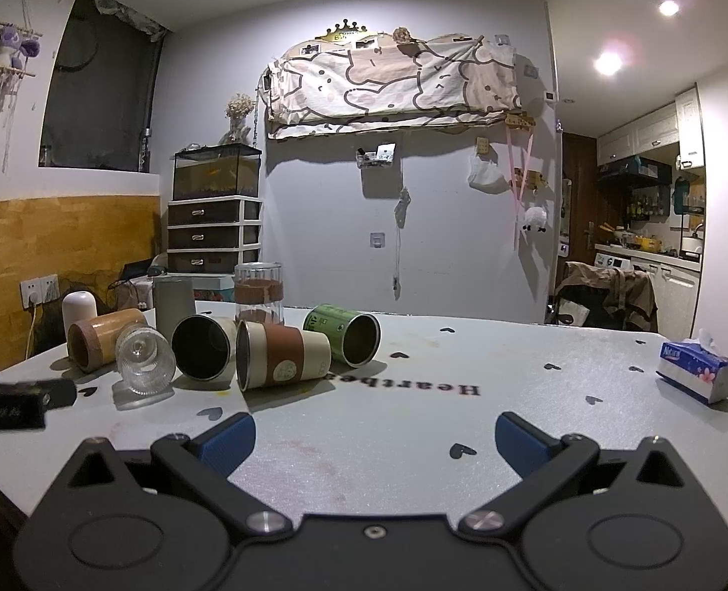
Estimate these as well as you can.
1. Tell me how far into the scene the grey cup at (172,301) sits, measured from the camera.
0.499m
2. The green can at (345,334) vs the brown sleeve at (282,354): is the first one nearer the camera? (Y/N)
N
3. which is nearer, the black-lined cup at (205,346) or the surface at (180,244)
the black-lined cup at (205,346)
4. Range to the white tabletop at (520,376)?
0.462m
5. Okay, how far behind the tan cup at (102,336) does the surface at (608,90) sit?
1.349m
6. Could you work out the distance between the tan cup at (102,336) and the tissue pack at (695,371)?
0.828m
